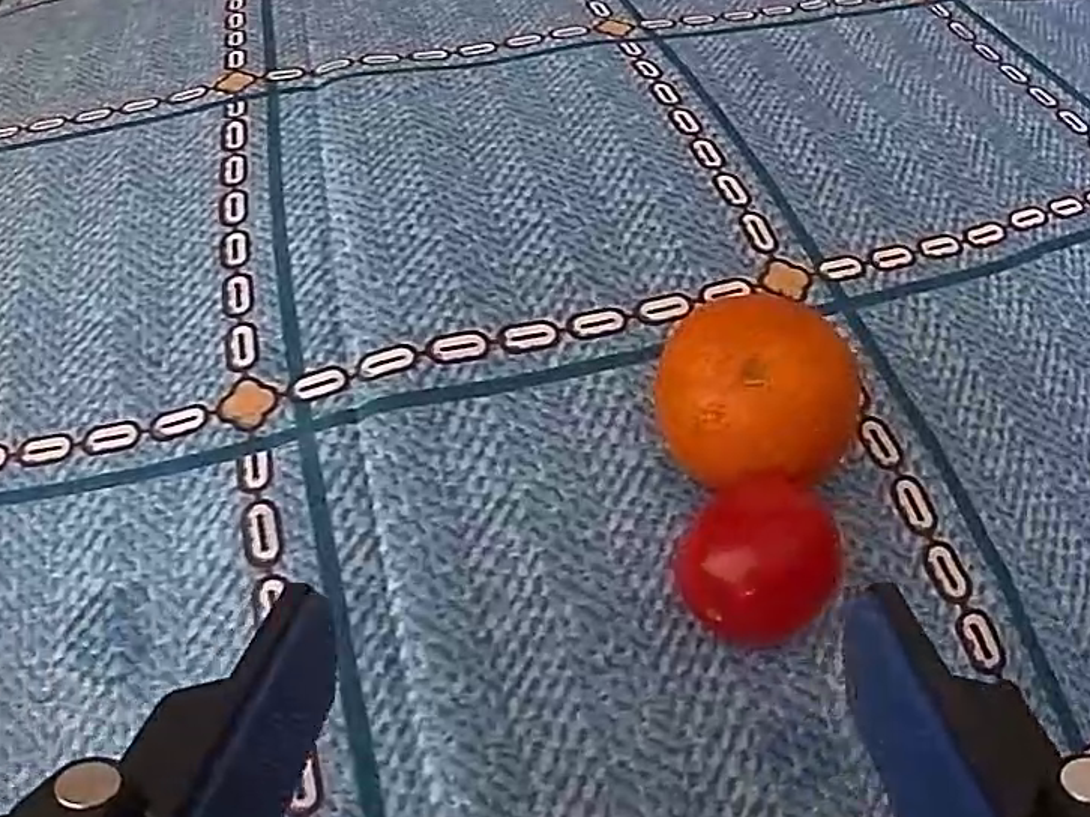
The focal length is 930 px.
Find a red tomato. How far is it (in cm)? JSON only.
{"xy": [755, 557], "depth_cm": 14.6}
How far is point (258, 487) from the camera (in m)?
0.173
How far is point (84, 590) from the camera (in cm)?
15.5
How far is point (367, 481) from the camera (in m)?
0.178
